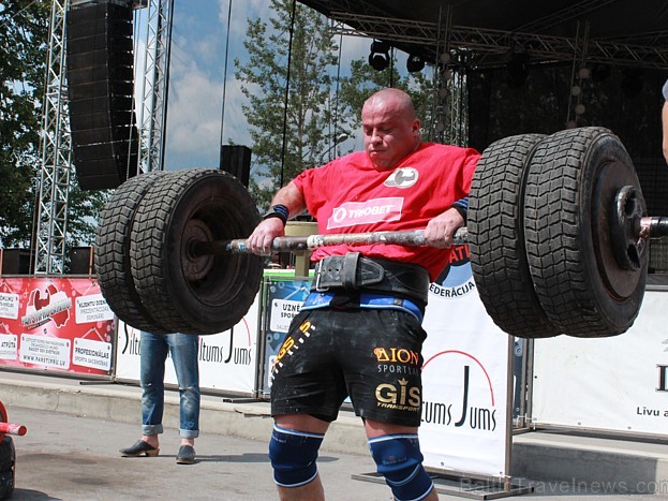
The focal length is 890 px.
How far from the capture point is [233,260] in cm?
445

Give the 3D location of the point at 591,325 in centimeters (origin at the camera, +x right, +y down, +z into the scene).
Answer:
(89, 26, 310)

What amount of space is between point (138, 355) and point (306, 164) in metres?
12.6

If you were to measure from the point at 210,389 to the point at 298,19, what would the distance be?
13.7 metres

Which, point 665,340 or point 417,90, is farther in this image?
point 417,90

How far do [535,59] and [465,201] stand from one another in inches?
644

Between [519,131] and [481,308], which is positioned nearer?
[481,308]

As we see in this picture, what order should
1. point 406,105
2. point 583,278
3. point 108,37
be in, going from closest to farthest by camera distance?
point 583,278, point 406,105, point 108,37

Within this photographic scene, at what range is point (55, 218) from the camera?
17211 mm

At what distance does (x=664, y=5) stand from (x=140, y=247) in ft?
47.4

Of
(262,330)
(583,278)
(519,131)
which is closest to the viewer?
(583,278)

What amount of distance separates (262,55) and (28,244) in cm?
1382

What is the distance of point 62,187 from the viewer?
58.3ft

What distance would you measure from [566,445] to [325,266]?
330cm

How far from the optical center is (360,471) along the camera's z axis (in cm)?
649

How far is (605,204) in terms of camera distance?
3.14 metres

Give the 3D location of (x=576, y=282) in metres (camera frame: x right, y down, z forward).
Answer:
(0.81, 0.11, 2.99)

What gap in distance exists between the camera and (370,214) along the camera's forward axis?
3.75 meters

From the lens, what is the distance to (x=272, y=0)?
64.4 ft

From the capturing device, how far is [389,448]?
136 inches

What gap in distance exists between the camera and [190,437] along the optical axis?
677 centimetres

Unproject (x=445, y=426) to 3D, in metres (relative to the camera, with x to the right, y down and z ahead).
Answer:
(0.75, 1.18, 6.02)
